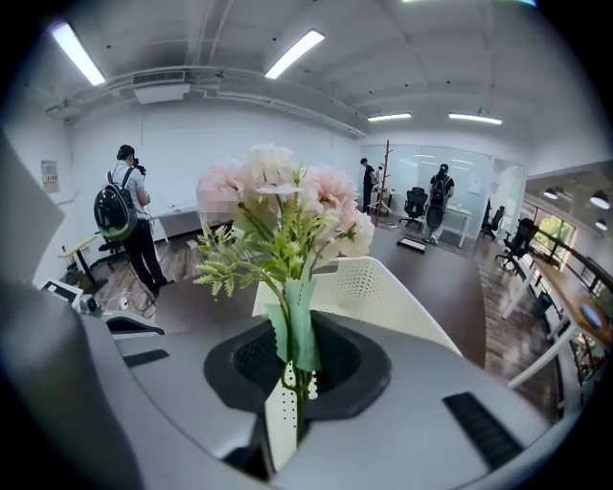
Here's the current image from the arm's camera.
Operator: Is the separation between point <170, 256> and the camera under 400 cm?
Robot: Yep.
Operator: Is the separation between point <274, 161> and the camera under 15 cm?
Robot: Yep.
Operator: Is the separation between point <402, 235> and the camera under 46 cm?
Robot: Nope.
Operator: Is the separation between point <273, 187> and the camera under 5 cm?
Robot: Nope.
